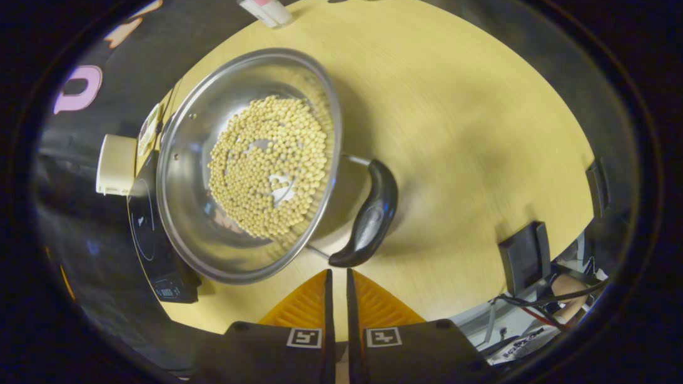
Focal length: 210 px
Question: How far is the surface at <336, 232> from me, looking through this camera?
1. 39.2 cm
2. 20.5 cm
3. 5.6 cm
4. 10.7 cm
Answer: 2

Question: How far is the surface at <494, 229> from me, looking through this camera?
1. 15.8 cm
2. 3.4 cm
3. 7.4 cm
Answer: 1

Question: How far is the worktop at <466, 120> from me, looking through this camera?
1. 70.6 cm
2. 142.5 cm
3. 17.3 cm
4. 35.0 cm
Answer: 3

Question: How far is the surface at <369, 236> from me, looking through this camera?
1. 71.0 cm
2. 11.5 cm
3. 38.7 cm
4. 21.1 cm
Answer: 2

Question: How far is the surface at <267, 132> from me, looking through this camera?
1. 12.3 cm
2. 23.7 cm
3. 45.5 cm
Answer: 2

